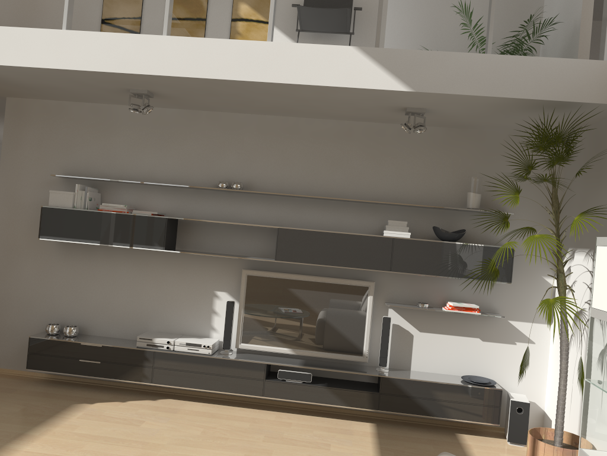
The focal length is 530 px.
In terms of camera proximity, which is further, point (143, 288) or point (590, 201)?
point (143, 288)

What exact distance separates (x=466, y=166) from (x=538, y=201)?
0.71 metres

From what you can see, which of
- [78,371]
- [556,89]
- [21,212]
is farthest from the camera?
[21,212]

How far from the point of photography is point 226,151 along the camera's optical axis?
4993mm

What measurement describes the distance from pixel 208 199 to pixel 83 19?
2166mm

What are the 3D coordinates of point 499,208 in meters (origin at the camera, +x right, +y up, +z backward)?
(1.78, 0.17, -4.76)

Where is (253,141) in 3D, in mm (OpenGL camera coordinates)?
(-474, 815, -4970)

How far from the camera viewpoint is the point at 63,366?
4784 mm

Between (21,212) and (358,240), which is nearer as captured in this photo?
(358,240)

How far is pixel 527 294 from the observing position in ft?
15.5

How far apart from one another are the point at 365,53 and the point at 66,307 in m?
3.66

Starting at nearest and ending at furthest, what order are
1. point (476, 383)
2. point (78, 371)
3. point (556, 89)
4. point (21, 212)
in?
point (556, 89) < point (476, 383) < point (78, 371) < point (21, 212)

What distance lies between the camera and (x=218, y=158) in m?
5.00

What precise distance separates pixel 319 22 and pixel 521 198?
238 centimetres

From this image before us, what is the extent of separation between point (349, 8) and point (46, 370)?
13.6ft

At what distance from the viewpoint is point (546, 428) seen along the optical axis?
158 inches

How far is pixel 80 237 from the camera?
479cm

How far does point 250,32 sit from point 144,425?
359cm

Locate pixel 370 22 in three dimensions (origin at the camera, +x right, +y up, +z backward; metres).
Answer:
(0.63, 1.91, -4.89)

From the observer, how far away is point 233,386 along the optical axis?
4645mm

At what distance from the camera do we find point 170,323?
5.01 metres

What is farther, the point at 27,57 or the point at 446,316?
the point at 446,316

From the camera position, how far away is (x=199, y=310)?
4.99 m
